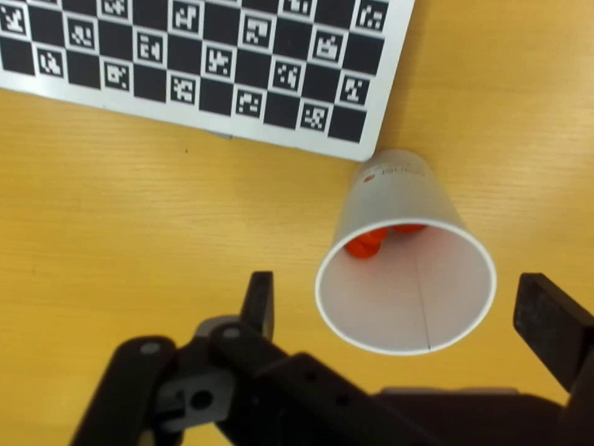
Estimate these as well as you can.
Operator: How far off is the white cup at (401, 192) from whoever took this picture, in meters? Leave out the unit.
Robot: 0.230
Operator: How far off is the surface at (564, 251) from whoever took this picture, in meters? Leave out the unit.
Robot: 0.329
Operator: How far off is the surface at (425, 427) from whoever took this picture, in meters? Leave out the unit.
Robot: 0.085
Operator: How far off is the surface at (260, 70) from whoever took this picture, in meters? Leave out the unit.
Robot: 0.264
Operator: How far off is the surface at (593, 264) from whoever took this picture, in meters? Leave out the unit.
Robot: 0.331
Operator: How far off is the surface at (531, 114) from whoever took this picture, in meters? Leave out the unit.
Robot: 0.278
